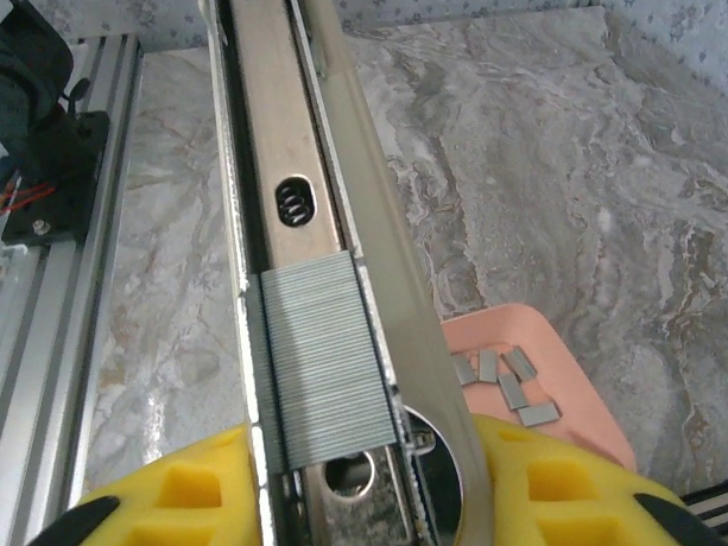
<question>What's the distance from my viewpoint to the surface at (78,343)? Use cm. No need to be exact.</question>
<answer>About 36 cm.</answer>
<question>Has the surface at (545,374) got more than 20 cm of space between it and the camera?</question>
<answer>Yes.</answer>
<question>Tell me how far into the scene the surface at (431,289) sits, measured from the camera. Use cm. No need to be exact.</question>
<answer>About 39 cm.</answer>
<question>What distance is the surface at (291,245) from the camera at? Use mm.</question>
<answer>About 92 mm.</answer>
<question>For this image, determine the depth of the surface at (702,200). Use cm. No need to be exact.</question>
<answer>About 45 cm.</answer>
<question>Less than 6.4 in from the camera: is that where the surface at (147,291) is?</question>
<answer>No.</answer>
